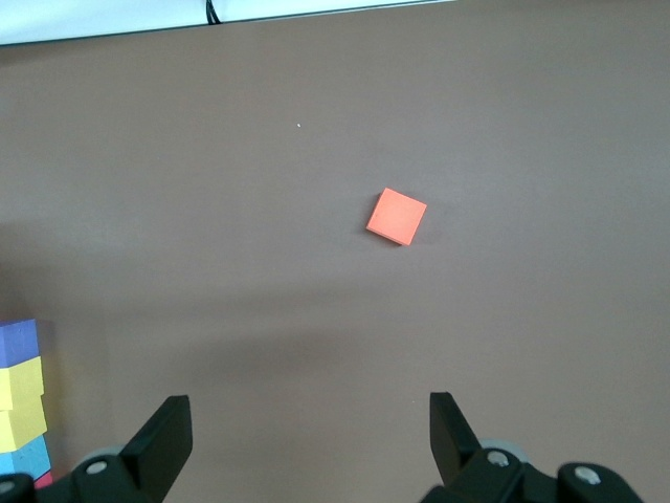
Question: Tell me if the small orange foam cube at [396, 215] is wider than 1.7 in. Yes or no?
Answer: Yes

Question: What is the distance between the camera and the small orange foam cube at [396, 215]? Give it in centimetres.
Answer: The small orange foam cube at [396, 215] has a depth from the camera of 55.0 cm.

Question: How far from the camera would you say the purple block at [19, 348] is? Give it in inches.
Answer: Looking through the camera, the purple block at [19, 348] is about 23.8 in away.

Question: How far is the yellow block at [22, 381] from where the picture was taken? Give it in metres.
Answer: The z-distance from the camera to the yellow block at [22, 381] is 0.602 m.

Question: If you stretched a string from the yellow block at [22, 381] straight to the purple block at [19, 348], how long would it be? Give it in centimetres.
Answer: The yellow block at [22, 381] and the purple block at [19, 348] sit about 5.0 cm from each other.

